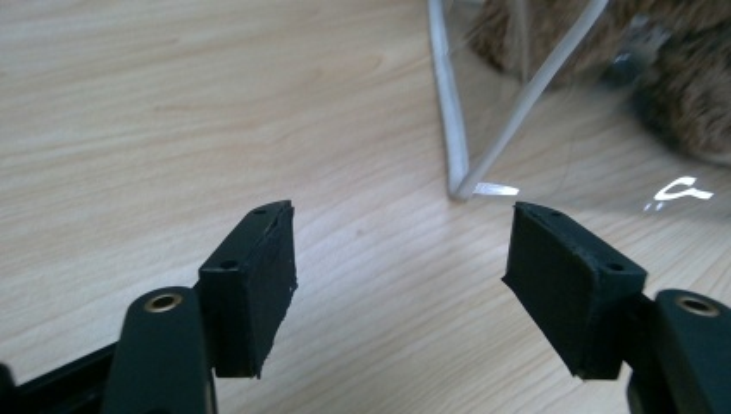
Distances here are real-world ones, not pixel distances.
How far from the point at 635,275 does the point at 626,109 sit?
23.6cm

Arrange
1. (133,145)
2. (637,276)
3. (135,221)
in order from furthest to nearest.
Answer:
(133,145)
(135,221)
(637,276)

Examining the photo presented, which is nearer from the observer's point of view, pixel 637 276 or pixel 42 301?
pixel 637 276

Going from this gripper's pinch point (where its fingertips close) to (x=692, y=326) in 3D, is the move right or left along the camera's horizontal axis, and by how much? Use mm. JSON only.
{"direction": "right", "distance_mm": 41}

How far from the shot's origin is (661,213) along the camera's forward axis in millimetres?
206

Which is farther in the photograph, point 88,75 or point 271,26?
point 271,26

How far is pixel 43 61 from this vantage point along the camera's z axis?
0.216 meters

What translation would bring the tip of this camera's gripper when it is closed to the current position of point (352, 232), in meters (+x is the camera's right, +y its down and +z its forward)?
(-0.016, 0.004, 0.066)

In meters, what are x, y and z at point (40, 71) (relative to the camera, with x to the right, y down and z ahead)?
(-0.185, -0.077, 0.212)

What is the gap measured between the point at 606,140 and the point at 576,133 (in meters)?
0.019

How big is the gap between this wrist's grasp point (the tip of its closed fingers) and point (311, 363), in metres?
0.071

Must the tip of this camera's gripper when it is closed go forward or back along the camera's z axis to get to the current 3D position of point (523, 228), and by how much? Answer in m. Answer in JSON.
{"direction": "back", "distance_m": 0.020}

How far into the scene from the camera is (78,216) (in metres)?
0.169

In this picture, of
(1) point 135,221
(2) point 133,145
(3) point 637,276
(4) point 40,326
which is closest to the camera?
(3) point 637,276

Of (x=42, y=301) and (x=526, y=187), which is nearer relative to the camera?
(x=42, y=301)

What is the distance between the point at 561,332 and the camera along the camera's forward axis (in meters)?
0.078

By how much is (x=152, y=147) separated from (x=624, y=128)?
0.282m

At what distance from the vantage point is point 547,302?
8.3cm

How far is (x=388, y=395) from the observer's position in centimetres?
14.4

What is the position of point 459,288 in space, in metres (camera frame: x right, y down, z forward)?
(0.043, 0.037, 0.170)

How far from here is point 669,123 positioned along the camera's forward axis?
22.8 centimetres

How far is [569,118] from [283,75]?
184mm

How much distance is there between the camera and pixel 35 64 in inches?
8.43

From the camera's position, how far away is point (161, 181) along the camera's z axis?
18.3cm

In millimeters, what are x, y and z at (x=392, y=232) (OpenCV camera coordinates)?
(13, 12, 182)

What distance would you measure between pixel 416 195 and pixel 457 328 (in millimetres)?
69

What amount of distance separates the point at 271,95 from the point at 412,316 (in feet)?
0.489
